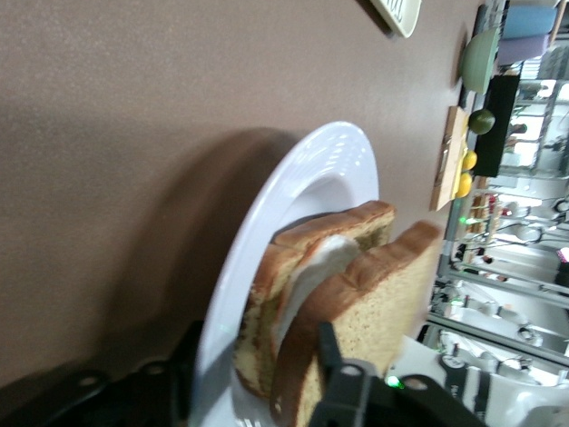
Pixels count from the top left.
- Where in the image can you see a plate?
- column 304, row 174
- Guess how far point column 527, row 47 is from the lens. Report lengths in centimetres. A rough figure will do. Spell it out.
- ninety-three centimetres
